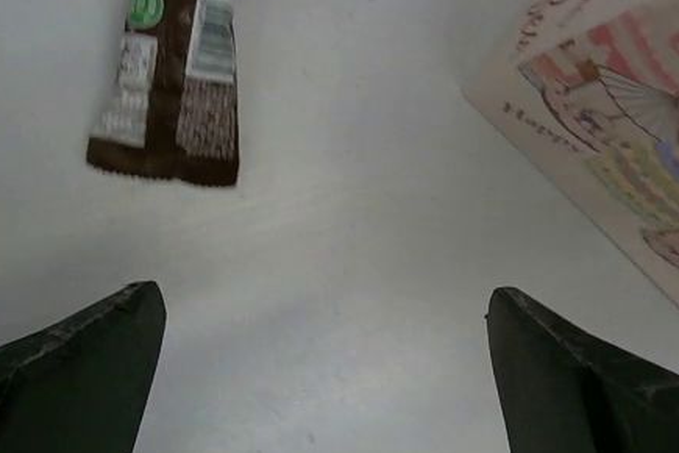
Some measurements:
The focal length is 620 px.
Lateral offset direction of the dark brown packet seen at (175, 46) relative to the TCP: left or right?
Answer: left
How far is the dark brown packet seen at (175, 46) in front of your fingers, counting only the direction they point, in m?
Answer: 0.128 m
